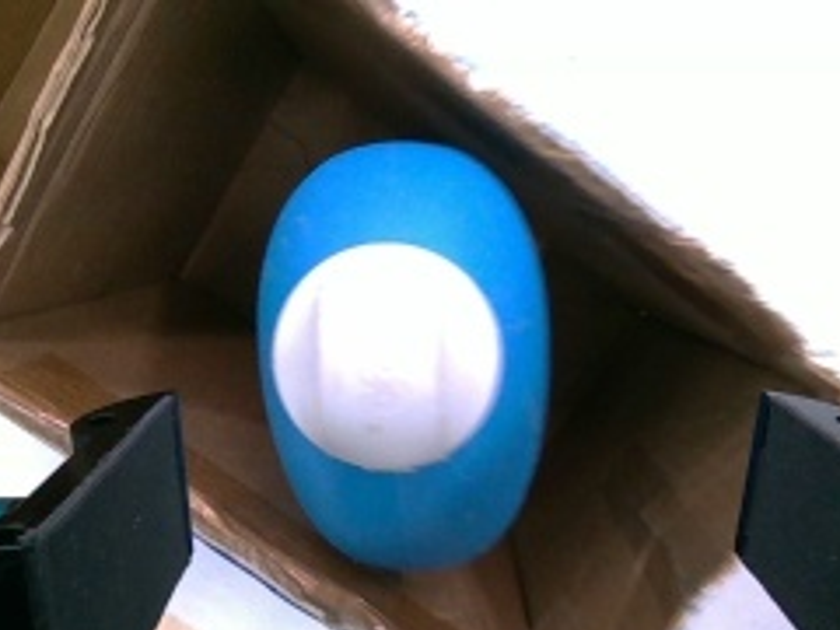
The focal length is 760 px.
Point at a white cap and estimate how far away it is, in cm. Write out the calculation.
Position in the image: (386, 348)
Edges: (274, 357), (502, 357)
Span in pixels = 502 − 274 = 228 px
True span ≈ 3.2 cm
Distance = focal length × true span ÷ span in pixels = 760 × 3.2 ÷ 228 = 10.7 cm
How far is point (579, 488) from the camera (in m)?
0.237
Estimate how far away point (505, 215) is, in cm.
13.0
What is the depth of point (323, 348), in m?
0.103
